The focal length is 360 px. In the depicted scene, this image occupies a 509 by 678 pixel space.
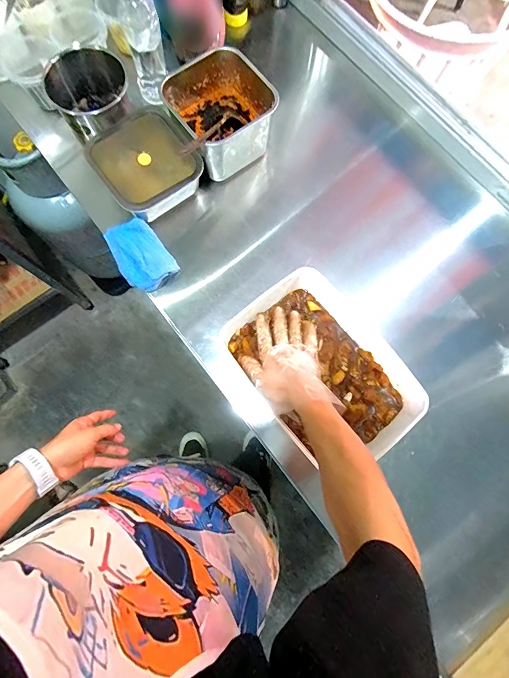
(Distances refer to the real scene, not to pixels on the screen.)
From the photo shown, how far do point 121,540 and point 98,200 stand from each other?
4.084 feet

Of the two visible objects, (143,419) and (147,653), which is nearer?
(147,653)

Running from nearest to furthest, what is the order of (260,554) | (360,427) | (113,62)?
(260,554)
(360,427)
(113,62)

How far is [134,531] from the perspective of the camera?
334 millimetres

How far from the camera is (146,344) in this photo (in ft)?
5.007

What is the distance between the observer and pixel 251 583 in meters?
0.422

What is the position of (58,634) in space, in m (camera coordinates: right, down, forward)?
(-0.106, 0.160, 0.193)

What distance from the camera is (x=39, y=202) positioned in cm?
101.1

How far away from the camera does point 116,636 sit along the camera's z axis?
9.43 inches

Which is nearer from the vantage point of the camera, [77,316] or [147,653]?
[147,653]

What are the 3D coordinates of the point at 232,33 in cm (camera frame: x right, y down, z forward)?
(-5.1, -72.0, 84.1)

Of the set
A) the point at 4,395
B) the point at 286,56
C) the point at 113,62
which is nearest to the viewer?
the point at 113,62

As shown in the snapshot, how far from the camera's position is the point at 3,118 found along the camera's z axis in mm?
1136

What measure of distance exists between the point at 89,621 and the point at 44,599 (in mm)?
41

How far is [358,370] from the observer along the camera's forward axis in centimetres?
63.2

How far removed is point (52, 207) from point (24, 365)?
773 mm

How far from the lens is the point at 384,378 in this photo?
2.055 ft

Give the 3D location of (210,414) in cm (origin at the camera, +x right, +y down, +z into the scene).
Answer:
(-17.4, 29.7, 140.0)

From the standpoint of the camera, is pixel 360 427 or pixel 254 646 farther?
pixel 360 427

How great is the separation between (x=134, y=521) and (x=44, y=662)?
6.70 inches

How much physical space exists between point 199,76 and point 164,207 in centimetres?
25.5

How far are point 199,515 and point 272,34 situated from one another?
3.672 feet

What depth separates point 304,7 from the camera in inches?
33.61
